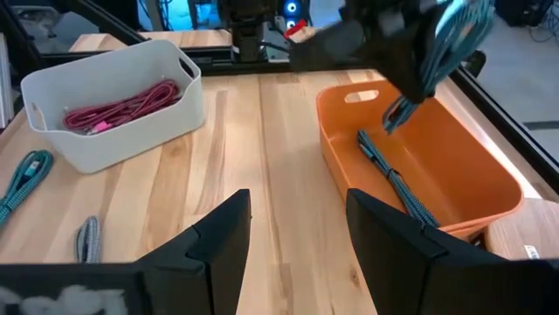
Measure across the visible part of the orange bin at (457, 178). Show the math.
Physical span ≈ 21.9 cm
Edges: (321, 125), (521, 192)
Apparent span = sqrt((521 - 321)^2 + (192 - 125)^2) = 211 px
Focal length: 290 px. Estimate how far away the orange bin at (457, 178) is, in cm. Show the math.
Depth = focal length * physical span / apparent span = 290 * 21.9 / 211 = 30.1 cm
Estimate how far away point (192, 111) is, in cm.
38.5
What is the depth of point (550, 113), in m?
1.73
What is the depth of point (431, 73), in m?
0.23
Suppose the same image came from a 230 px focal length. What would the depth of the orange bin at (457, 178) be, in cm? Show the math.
Depth = focal length * physical span / apparent span = 230 * 21.9 / 211 = 23.9 cm
